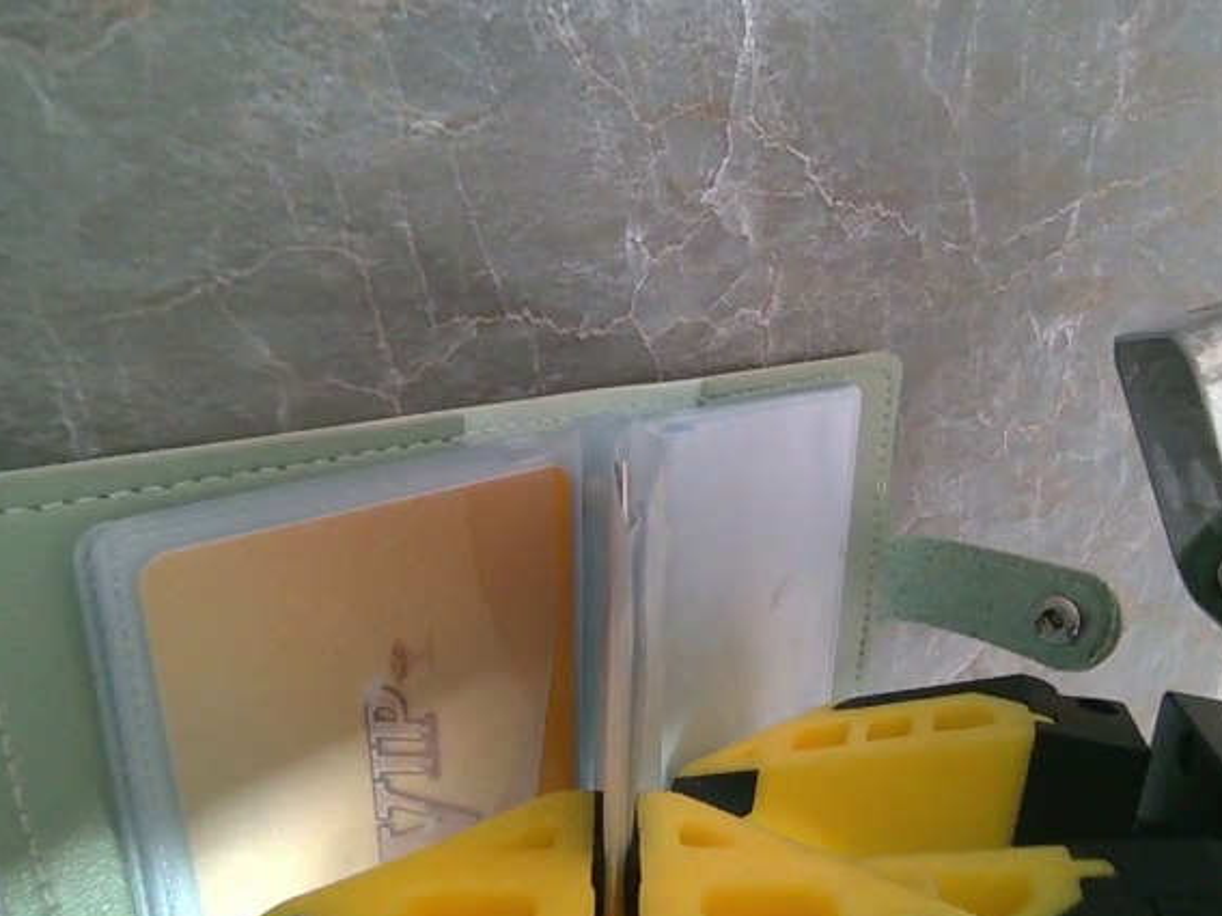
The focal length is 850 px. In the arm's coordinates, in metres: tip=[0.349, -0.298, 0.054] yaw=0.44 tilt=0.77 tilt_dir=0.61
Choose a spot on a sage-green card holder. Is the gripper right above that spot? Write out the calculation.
Sage-green card holder: at (11, 649)
Going straight down, the gripper lands at: (445, 714)
Error right in the picture ≈ -0.046 m
Error up in the picture ≈ 0.025 m
Picture right, in the arm's axes = (cos(yaw), sin(yaw)) = (cos(0.44), sin(0.44)) = (0.905, 0.426)
Picture up, in the arm's axes = (-sin(yaw), cos(yaw)) = (-0.426, 0.905)
Move = error right · picture right + error up · picture up = -0.046 · (0.905, 0.426) + 0.025 · (-0.426, 0.905) = (-0.052, 0.003) m
Target = tip + move = (0.349, -0.298) + (-0.052, 0.003) = (0.297, -0.295) m
Length of the move = √((-0.052)² + 0.003²) = 0.052 m
Lined up (within 0.02 m)? 0.052 ≥ 0.02, so no
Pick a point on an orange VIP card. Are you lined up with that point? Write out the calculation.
Orange VIP card: at (358, 690)
Going straight down, the gripper lands at: (445, 714)
Error right in the picture ≈ -0.013 m
Error up in the picture ≈ 0.008 m
Picture right, in the arm's axes = (cos(yaw), sin(yaw)) = (cos(0.44), sin(0.44)) = (0.905, 0.426)
Picture up, in the arm's axes = (-sin(yaw), cos(yaw)) = (-0.426, 0.905)
Move = error right · picture right + error up · picture up = -0.013 · (0.905, 0.426) + 0.008 · (-0.426, 0.905) = (-0.015, 0.002) m
Target = tip + move = (0.349, -0.298) + (-0.015, 0.002) = (0.334, -0.296) m
Length of the move = √((-0.015)² + 0.002²) = 0.015 m
Lined up (within 0.02 m)? 0.015 < 0.02, so yes
